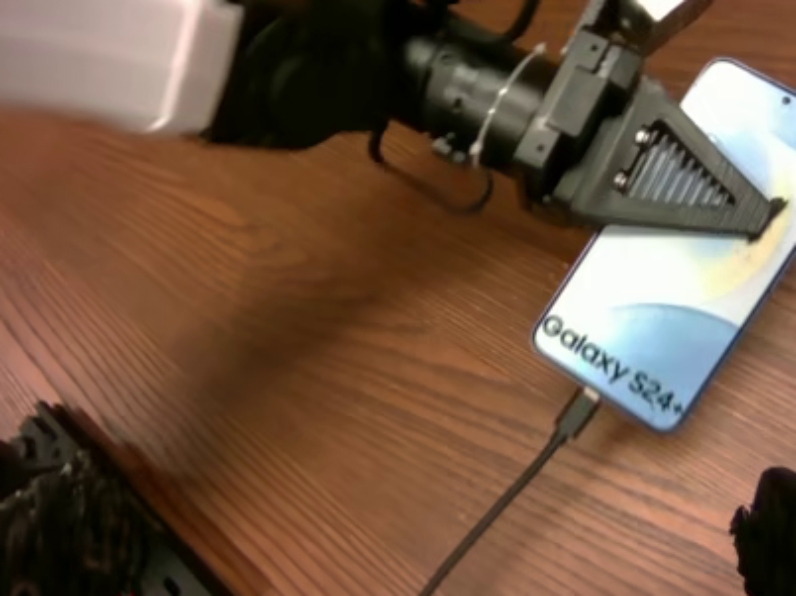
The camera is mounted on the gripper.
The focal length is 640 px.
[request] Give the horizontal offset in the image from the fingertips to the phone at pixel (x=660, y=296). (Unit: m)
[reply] Centering the tool tip on the phone at pixel (x=660, y=296) calls for a sideways translation of 0.094 m right.
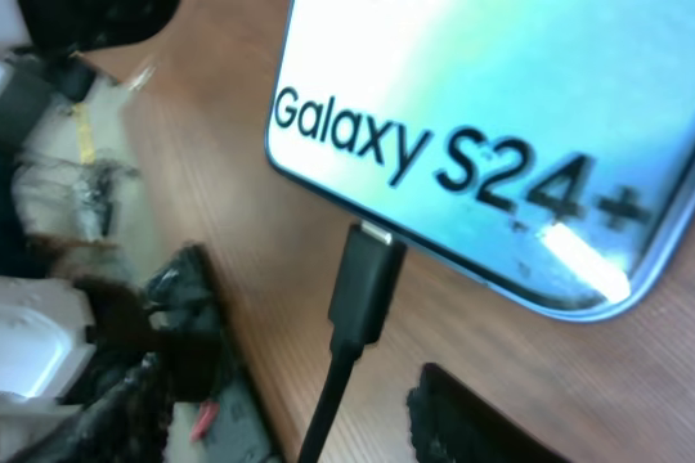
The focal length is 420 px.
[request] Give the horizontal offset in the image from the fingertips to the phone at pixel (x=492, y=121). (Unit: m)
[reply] Centering the tool tip on the phone at pixel (x=492, y=121) calls for a sideways translation of 0.024 m right.
